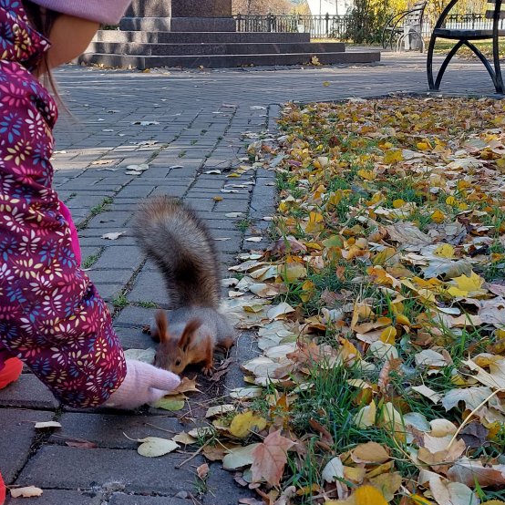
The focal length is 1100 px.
Distance (the squirrel located at (183,284), the pink mitten located at (141,386)) - 0.24 m
the squirrel located at (183,284) width estimate - 0.07 m
the squirrel located at (183,284) camera depth - 1.40 m
